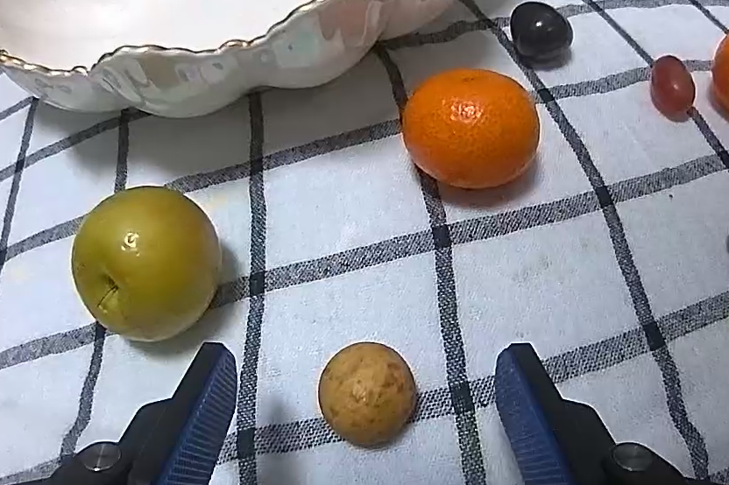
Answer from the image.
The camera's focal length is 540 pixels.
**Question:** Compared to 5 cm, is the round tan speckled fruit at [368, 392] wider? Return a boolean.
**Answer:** False

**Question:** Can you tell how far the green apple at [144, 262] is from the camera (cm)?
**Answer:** Approx. 14.1 cm.

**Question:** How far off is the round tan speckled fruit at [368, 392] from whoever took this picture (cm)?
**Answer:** Approx. 13.0 cm.

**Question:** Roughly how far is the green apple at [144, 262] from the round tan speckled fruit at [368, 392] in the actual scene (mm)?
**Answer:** Approx. 70 mm.

